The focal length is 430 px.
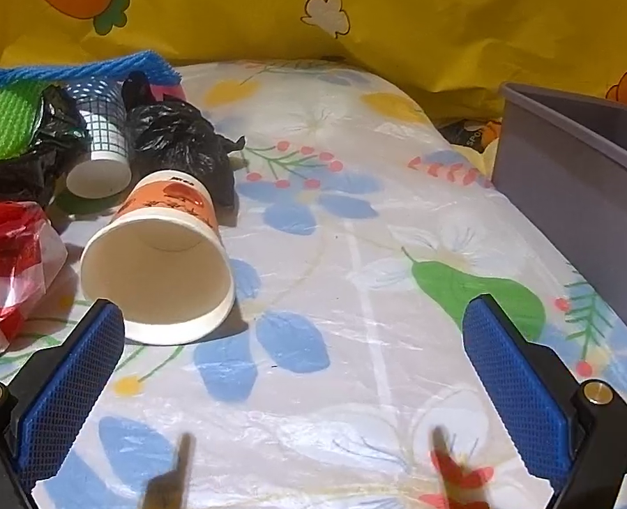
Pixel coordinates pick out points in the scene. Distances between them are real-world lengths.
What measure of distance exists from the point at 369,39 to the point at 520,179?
0.295 metres

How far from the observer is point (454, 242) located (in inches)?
10.54

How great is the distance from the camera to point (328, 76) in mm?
467

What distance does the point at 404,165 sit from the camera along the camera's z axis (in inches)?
13.41

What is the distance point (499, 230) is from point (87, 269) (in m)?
0.248

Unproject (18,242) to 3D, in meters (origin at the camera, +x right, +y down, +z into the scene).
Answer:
(-0.145, 0.000, 0.177)

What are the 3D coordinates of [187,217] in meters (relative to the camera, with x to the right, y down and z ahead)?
(-0.055, -0.016, 0.182)

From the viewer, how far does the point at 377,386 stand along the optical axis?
0.189m

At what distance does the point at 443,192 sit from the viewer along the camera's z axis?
0.311 m

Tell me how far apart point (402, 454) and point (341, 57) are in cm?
47.7

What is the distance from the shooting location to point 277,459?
16.1 cm

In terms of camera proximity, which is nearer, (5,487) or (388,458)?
(5,487)

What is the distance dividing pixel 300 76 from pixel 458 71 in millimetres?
243

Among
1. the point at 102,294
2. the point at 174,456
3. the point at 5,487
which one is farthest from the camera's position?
the point at 102,294

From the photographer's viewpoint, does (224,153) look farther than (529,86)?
No

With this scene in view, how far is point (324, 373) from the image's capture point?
0.195 m

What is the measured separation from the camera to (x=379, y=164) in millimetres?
341

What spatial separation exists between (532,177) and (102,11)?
551 millimetres

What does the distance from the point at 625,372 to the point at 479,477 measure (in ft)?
0.342

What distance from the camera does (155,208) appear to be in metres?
0.178

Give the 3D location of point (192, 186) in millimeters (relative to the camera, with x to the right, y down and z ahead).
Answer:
(-66, -36, 227)

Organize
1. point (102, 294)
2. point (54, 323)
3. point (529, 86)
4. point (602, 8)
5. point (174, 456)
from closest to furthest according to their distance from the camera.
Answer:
point (174, 456)
point (102, 294)
point (54, 323)
point (529, 86)
point (602, 8)

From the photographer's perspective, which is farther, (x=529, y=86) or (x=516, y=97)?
(x=529, y=86)
